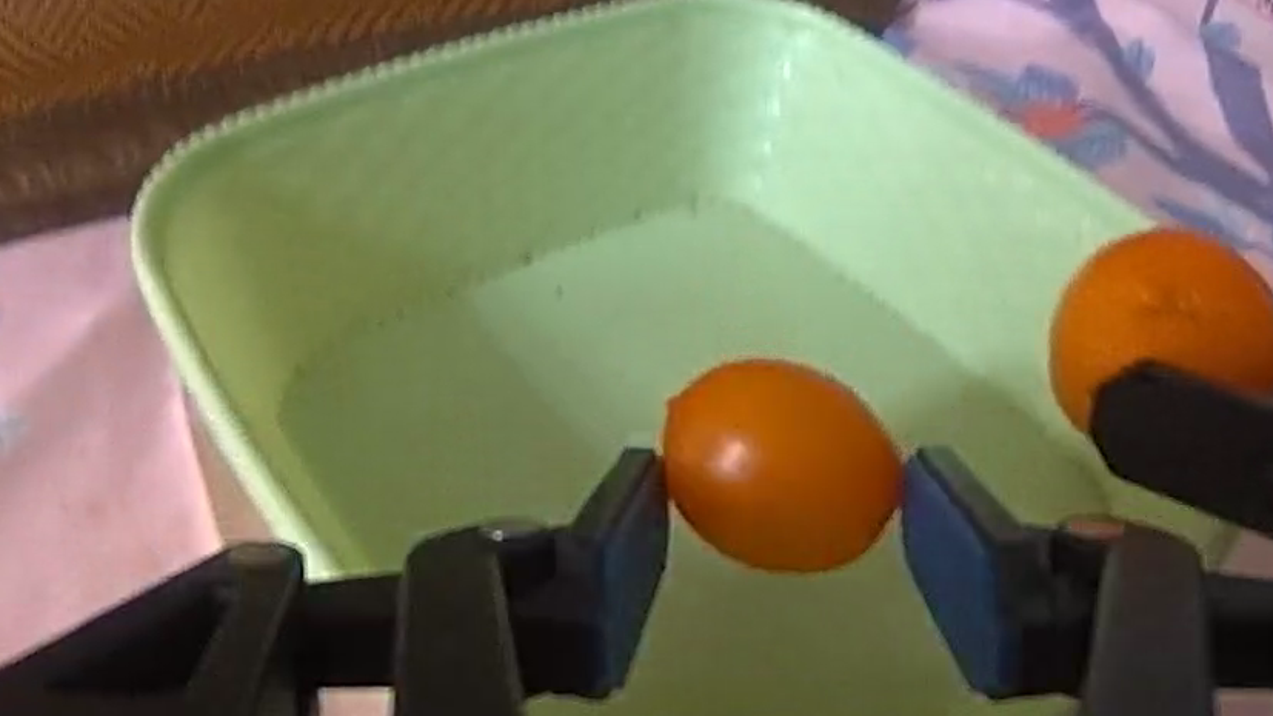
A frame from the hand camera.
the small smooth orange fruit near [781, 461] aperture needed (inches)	1.2
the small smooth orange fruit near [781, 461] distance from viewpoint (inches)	5.3
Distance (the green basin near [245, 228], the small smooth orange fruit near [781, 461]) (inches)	4.7
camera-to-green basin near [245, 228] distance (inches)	7.6
